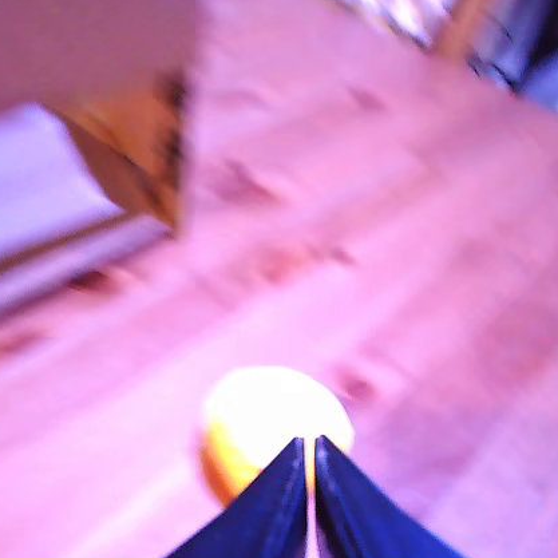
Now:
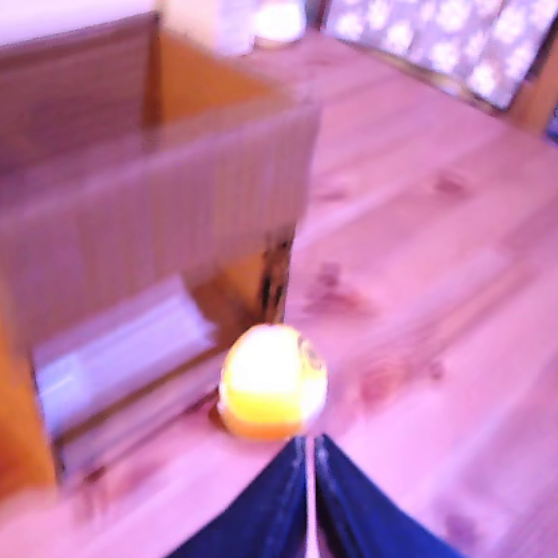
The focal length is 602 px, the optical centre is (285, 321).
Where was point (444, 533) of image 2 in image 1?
[341, 390]
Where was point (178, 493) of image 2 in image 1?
[65, 354]
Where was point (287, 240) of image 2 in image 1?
[184, 107]
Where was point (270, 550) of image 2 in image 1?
on the gripper
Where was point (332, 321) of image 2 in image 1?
[238, 209]
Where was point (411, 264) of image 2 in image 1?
[322, 162]
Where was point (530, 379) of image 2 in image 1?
[433, 263]
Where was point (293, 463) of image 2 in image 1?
on the gripper
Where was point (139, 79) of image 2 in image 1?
out of view
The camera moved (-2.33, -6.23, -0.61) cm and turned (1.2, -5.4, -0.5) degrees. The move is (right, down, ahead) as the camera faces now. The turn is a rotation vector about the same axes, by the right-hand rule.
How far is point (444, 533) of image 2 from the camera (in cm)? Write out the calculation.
In image 1: (341, 390)
Lens distortion: small
Without the rotation = (341, 390) rotated by (-1.2, 5.4, 0.5) degrees = (398, 405)
Parallax in y = 405 - 533 = -128 px
Pixels from centre = 405 - 321 = 84 px
Depth = (focal length · move down - pixels from centre · move ahead) / parallax = (602 · (-6.23) - 84 · (-0.61)) / (-128) = (-3750.46 - (-51.24)) / (-128) = -3699.22 / (-128) = 28.9 cm
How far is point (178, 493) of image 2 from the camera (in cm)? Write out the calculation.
In image 1: (65, 354)
Lens distortion: small
Without the rotation = (65, 354) rotated by (-1.2, 5.4, 0.5) degrees = (127, 364)
Parallax in y = 364 - 493 = -129 px
Pixels from centre = 364 - 321 = 43 px
Depth = (focal length · move down - pixels from centre · move ahead) / parallax = (602 · (-6.23) - 43 · (-0.61)) / (-129) = (-3750.46 - (-26.23)) / (-129) = -3724.23 / (-129) = 28.9 cm
